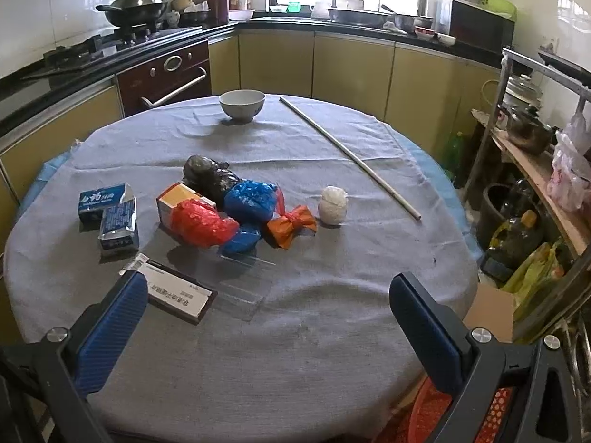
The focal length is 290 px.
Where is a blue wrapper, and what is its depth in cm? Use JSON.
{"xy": [249, 202], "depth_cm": 38.2}
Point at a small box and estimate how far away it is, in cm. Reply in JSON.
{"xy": [178, 191], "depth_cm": 41.2}
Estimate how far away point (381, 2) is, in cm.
162.8
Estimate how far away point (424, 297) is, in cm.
8.4
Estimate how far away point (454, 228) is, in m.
0.374
